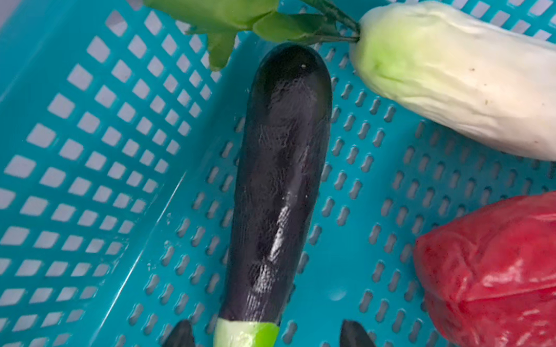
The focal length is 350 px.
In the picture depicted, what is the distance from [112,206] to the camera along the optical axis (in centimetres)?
15.6

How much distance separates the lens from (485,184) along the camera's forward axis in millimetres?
196

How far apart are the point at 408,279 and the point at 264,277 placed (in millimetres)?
80

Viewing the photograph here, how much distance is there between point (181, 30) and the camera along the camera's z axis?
0.15m

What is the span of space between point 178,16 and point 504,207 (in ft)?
0.48

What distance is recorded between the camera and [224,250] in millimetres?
188

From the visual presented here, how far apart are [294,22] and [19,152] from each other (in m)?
0.12

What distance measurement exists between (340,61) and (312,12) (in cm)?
3.3

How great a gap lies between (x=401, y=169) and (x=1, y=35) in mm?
181

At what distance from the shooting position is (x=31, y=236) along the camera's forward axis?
125 mm

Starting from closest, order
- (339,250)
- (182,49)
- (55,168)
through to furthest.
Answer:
(55,168)
(182,49)
(339,250)

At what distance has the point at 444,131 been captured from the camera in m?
0.20

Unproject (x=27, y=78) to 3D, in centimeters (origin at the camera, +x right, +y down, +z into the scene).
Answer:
(-7.1, -2.5, 9.7)

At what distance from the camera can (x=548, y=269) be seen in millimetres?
134

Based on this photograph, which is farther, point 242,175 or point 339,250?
point 339,250

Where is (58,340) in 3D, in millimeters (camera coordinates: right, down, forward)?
(-99, 70, 164)

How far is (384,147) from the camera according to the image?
19.8 centimetres

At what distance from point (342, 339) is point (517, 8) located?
6.56 inches

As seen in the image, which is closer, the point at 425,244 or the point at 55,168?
the point at 55,168

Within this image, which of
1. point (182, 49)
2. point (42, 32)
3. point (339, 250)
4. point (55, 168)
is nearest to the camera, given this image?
point (42, 32)

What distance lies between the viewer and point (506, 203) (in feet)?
0.48

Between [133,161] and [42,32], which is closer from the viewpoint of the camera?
[42,32]

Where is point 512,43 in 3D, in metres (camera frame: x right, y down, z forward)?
(0.105, -0.055, 0.156)
